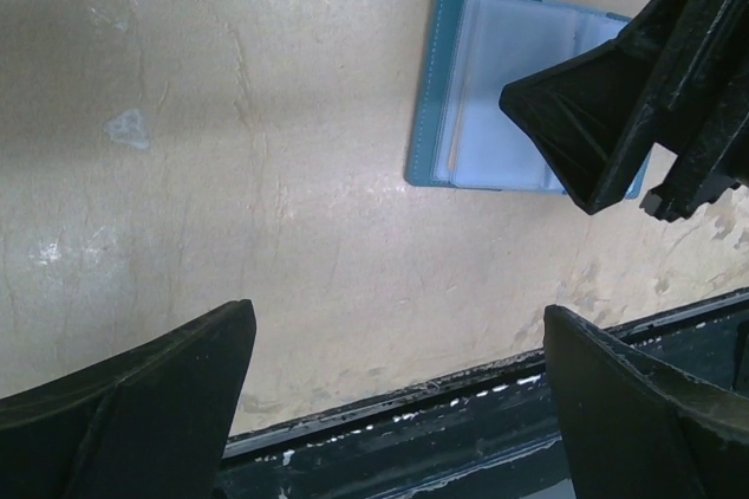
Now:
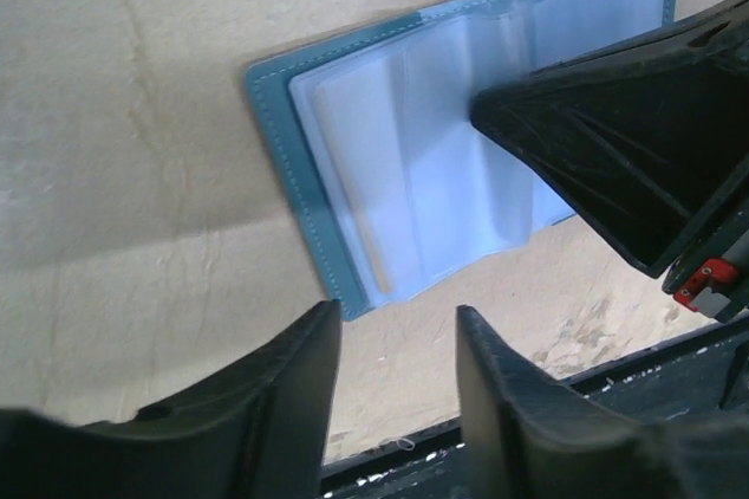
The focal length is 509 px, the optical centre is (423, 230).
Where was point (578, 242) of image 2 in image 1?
[558, 210]
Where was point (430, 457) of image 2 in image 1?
[454, 402]
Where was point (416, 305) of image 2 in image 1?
[430, 255]
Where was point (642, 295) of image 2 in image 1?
[627, 264]
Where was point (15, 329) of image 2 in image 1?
[158, 250]
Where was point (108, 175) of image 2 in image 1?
[220, 143]
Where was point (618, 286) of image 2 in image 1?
[602, 253]
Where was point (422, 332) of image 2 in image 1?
[436, 280]
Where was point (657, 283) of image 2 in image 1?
[639, 252]
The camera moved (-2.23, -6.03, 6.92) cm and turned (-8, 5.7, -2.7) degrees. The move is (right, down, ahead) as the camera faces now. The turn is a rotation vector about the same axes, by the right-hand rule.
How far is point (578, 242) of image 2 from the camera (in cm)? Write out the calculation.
Match in image 1: (558, 210)
Lens distortion: small
Corrected for the turn = (558, 210) rotated by (8, -5.7, 2.7) degrees = (509, 144)
Parallax in y = 144 − 242 = -98 px
Pixels from centre = 144 − 230 = -86 px
Depth = (focal length × move down − pixels from centre × move ahead) / parallax = (509 × (-6.03) − (-86) × 6.92) / (-98) = (-3069.27 − (-595.12)) / (-98) = -2474.15 / (-98) = 25.2 cm
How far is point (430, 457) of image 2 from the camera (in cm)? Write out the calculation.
Match in image 1: (454, 402)
Lens distortion: small
Corrected for the turn = (454, 402) rotated by (8, -5.7, 2.7) degrees = (397, 326)
Parallax in y = 326 − 457 = -131 px
Pixels from centre = 326 − 230 = 96 px
Depth = (focal length × move down − pixels from centre × move ahead) / parallax = (509 × (-6.03) − 96 × 6.92) / (-131) = (-3069.27 − 664.32) / (-131) = -3733.59 / (-131) = 28.5 cm
